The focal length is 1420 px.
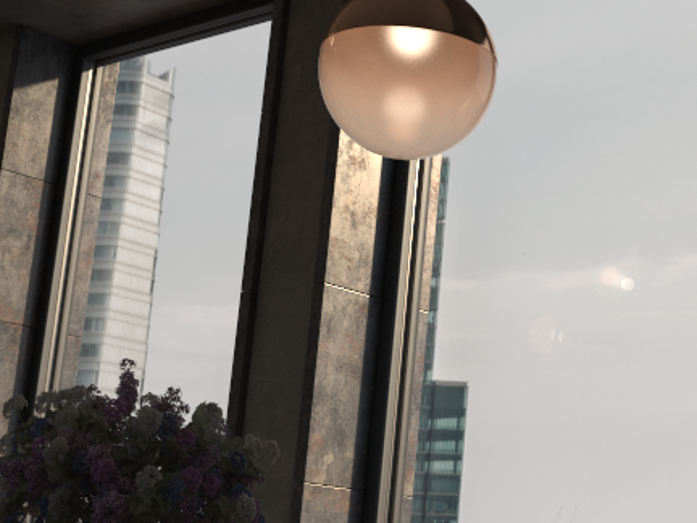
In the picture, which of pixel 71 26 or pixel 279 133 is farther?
pixel 71 26

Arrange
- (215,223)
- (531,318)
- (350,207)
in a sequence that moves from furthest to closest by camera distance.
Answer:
1. (215,223)
2. (350,207)
3. (531,318)

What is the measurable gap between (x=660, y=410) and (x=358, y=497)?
3.49ft

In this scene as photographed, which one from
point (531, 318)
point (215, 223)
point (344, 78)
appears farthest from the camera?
point (215, 223)

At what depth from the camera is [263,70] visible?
5.25 metres

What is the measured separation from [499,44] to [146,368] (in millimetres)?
1864

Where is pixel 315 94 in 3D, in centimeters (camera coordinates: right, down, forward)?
(-10, -53, 460)

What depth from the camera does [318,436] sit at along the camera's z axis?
4.27m

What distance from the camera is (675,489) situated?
3.66 metres

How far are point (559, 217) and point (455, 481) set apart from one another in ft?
2.75

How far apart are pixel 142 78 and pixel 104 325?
100 cm

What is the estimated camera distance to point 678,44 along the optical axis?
3959 millimetres

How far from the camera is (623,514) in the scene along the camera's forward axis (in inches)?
148

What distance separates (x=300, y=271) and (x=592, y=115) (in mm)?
1033

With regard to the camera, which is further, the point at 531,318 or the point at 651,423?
the point at 531,318

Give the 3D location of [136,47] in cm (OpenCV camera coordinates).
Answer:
(-85, -86, 585)

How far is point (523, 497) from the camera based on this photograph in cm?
400

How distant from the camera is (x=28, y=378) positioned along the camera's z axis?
5811mm

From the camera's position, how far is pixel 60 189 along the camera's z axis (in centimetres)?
595

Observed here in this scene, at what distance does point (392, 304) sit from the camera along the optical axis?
14.7ft

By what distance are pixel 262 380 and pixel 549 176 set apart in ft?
3.62

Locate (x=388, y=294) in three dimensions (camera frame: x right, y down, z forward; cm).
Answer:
(13, 10, 450)

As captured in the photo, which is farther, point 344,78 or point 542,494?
point 542,494
